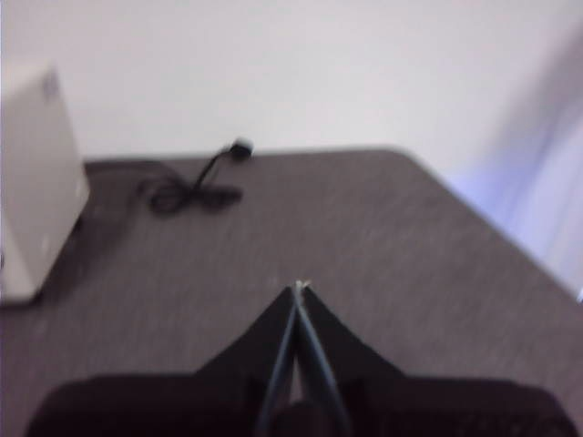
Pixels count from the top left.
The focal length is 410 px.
<question>Determine whether the point at column 547, row 37 or the point at column 482, row 179 is closer to the camera. Answer in a sentence.</question>
<answer>The point at column 547, row 37 is nearer.</answer>
<question>Which is the far one, the point at column 78, row 130 or the point at column 86, row 236? Tell me briefly.</question>
<answer>Looks like the point at column 78, row 130.</answer>
<question>I want to know how far the point at column 251, row 180 is from the camera. Tell me briefly.</question>
<answer>Estimated at 678 mm.</answer>
